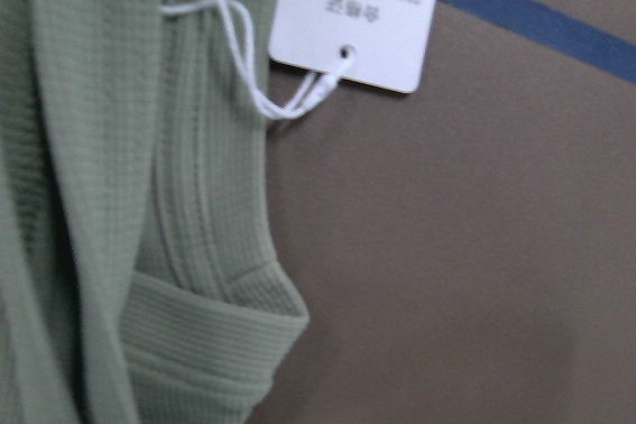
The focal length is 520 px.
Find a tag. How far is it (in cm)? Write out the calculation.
Position in the image: (353, 35)
Edge pixels: (274, 16), (426, 46)
Size in pixels = sqrt((426 - 274)**2 + (46 - 16)**2) = 155 px
Real size ~ 4.1 cm
Distance = focal length * real size / size in pixels = 520 * 4.1 / 155 = 13.8 cm
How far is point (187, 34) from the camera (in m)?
0.125
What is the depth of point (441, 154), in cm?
14.4
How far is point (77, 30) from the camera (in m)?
0.109
